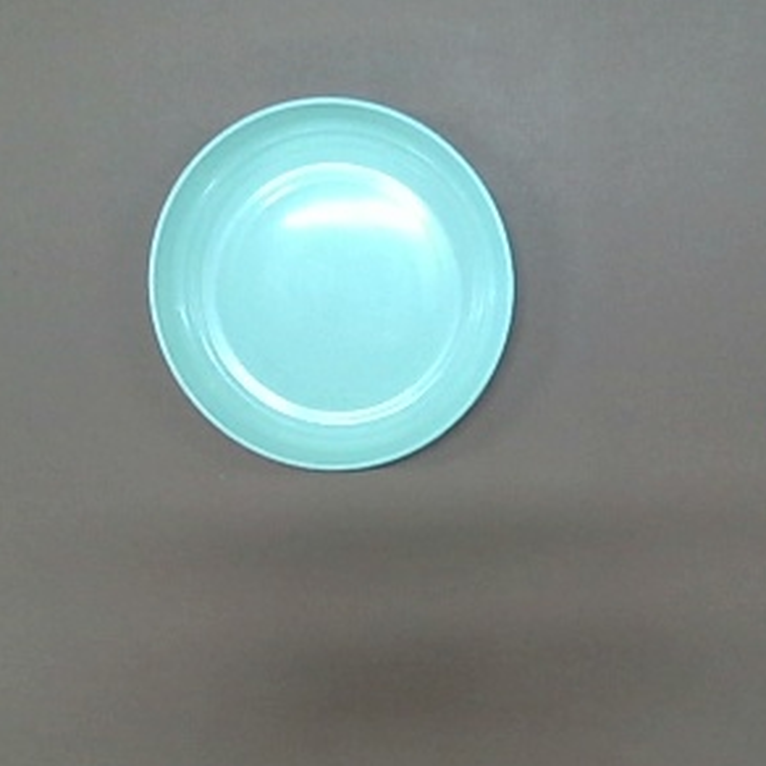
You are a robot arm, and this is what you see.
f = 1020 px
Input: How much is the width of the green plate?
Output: 19.7cm
